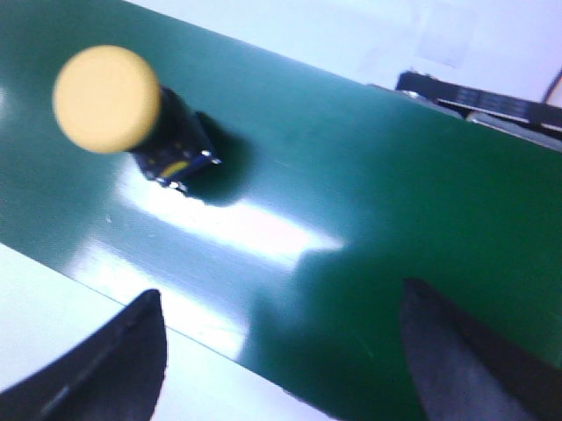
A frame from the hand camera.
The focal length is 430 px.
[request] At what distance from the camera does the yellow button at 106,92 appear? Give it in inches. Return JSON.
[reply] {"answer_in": 5.5}
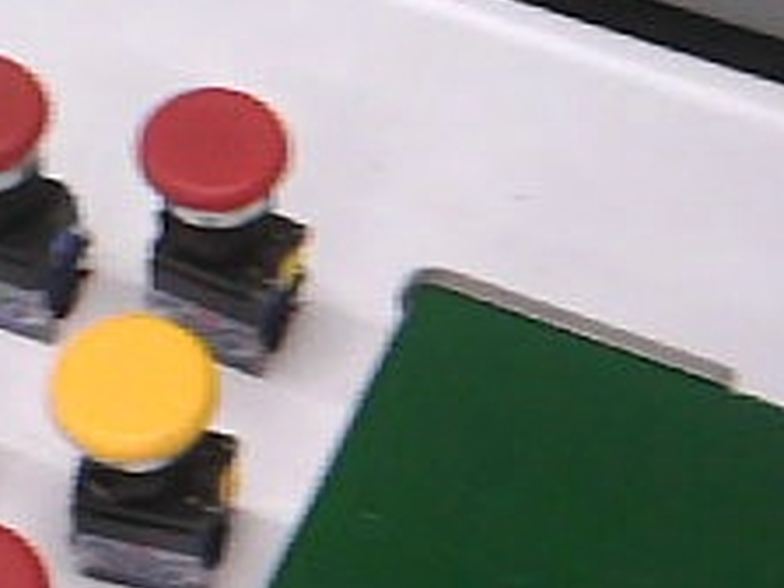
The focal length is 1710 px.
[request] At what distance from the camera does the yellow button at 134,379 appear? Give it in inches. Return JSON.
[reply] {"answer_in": 14.9}
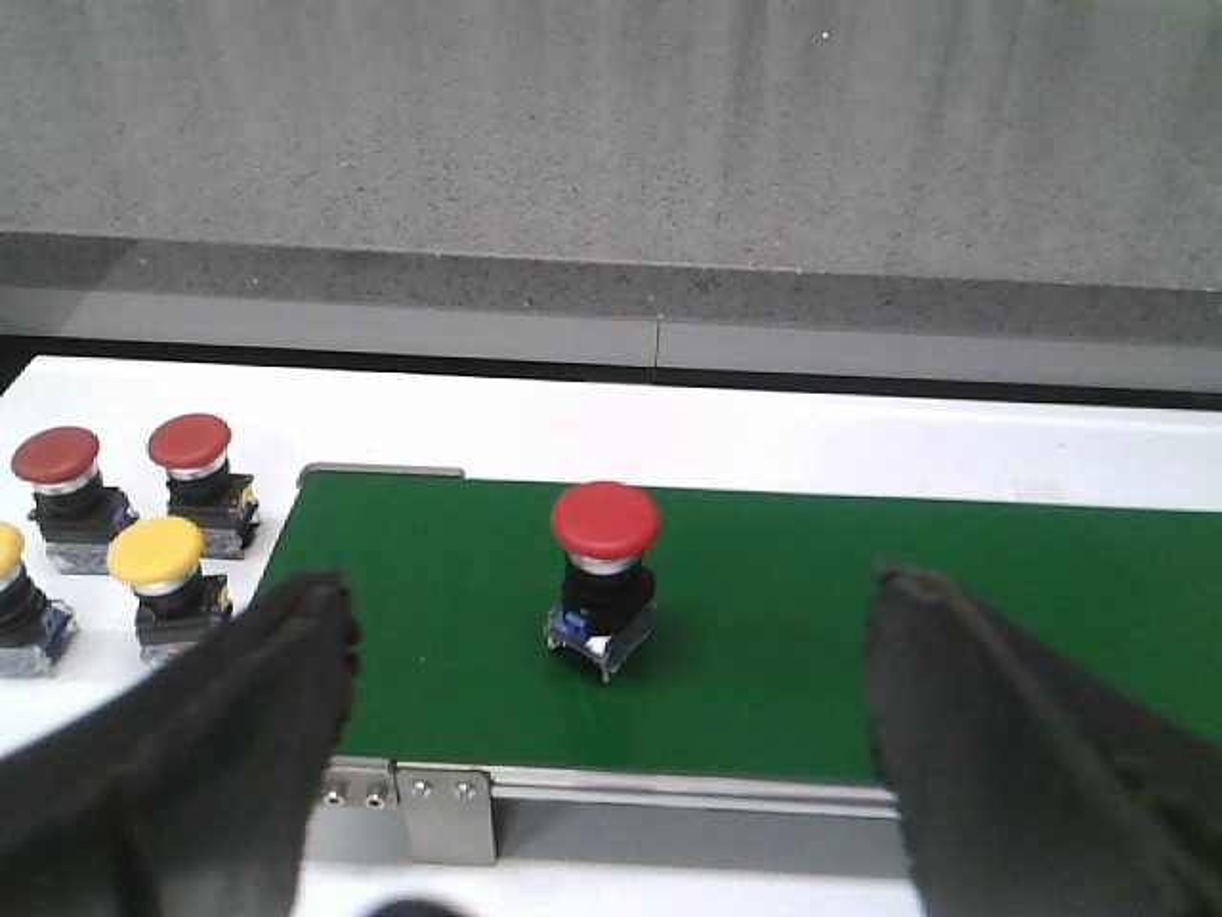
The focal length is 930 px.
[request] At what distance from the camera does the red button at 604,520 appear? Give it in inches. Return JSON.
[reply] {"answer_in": 13.3}
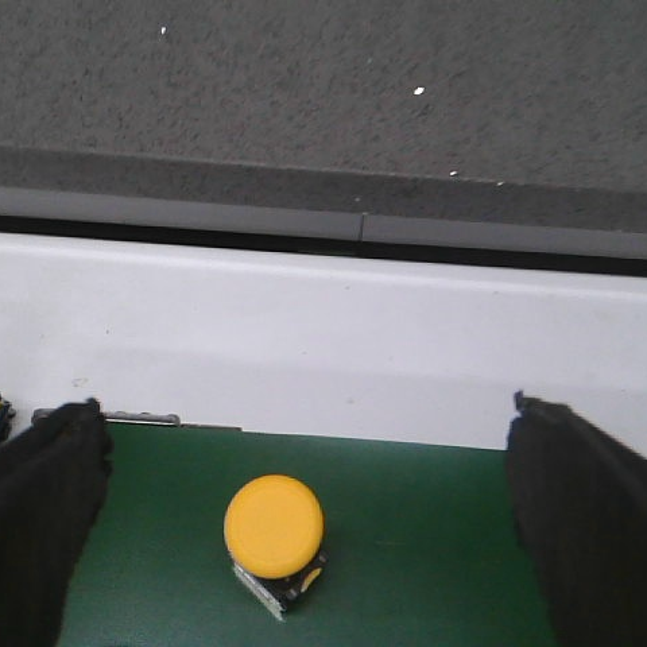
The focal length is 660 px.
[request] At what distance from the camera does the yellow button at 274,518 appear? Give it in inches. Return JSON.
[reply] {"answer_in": 10.5}
